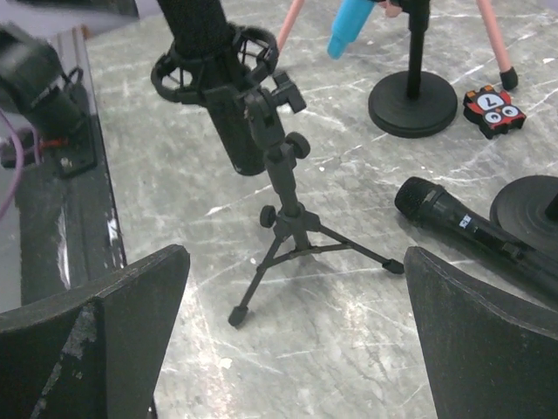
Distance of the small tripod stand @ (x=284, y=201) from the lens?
Roughly 314 mm.
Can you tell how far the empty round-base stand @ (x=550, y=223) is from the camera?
355 mm from the camera.
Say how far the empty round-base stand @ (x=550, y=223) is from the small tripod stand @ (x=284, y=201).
Close to 269 mm.
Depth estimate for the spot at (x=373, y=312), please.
The spot at (x=373, y=312) sits about 363 mm away.
